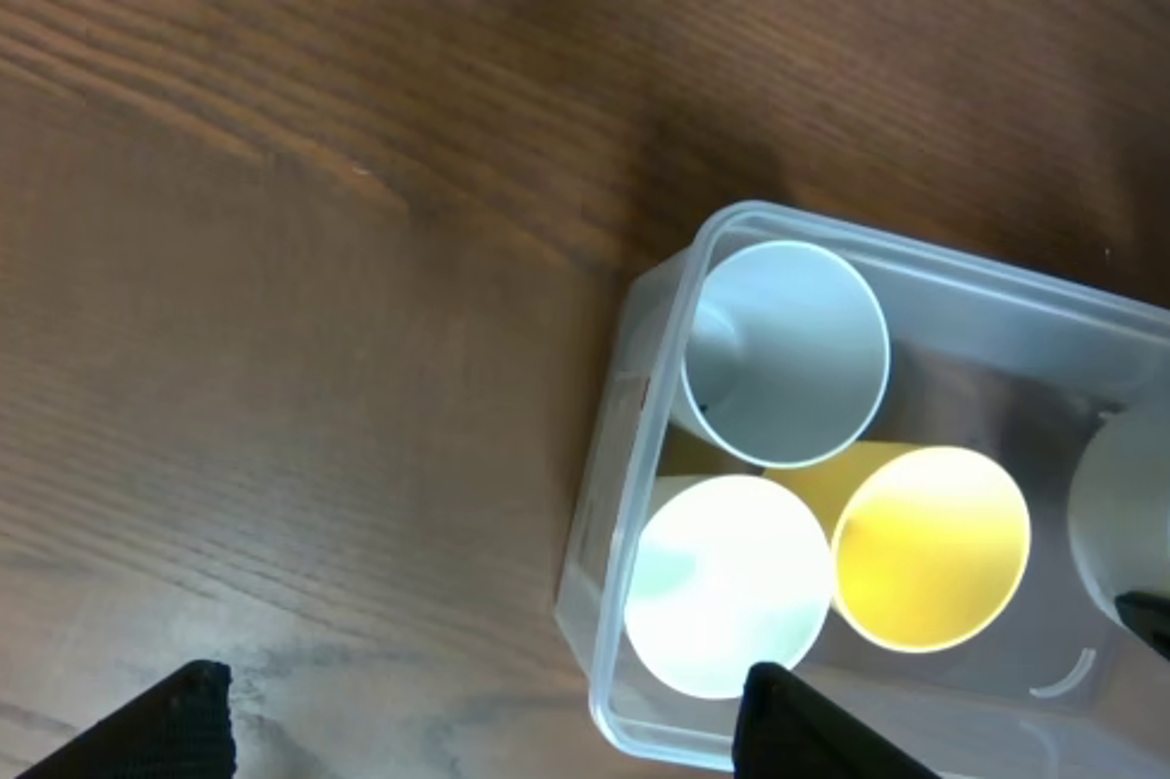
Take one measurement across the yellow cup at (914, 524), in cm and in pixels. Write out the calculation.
True size ≈ 7.7 cm
Endpoints: (872, 442), (971, 634)
Apparent size = sqrt((971 - 872)^2 + (634 - 442)^2) = 216 px
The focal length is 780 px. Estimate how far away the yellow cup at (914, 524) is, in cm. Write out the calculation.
Depth = focal length * true size / apparent size = 780 * 7.7 / 216 = 27.8 cm
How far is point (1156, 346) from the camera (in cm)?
29.0
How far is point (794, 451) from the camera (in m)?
0.288
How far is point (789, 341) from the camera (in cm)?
31.2
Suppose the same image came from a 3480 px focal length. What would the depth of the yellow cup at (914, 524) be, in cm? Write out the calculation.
Depth = focal length * true size / apparent size = 3480 * 7.7 / 216 = 124.1 cm
